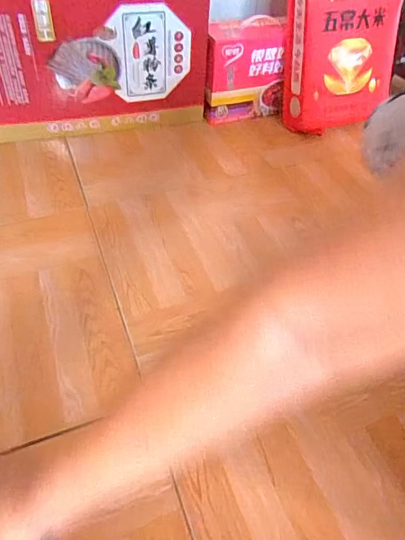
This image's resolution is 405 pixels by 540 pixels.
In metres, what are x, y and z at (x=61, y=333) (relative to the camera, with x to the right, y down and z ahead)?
(-0.199, 0.087, 0.652)

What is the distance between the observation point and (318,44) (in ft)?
2.965

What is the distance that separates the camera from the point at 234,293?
2.323 feet

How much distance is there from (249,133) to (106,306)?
56.3 cm

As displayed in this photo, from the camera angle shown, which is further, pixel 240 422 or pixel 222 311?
pixel 222 311

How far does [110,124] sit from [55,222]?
294mm

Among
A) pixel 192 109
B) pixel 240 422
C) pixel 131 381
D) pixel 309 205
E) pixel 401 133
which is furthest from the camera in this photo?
pixel 192 109

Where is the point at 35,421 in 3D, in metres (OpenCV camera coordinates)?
(-0.204, 0.183, 0.579)

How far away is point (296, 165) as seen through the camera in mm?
937

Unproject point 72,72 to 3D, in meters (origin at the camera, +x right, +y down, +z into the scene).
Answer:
(-0.261, -0.396, 0.860)

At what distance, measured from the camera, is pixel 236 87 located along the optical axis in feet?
3.230

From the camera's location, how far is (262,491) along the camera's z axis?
53.4 cm

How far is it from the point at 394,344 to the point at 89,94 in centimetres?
84.6

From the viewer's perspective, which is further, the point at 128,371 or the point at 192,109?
the point at 192,109

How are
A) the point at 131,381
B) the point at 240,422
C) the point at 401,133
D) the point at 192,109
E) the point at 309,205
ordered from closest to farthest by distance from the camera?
the point at 240,422
the point at 401,133
the point at 131,381
the point at 309,205
the point at 192,109

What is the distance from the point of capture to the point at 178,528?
51.0 cm

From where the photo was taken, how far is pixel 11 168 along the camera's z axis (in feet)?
2.946

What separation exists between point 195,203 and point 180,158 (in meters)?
0.145

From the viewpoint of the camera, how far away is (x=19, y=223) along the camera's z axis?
788mm

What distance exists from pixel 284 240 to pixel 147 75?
460 mm

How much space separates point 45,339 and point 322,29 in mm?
800

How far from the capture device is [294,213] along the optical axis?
83.2cm

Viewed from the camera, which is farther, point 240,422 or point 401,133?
point 401,133
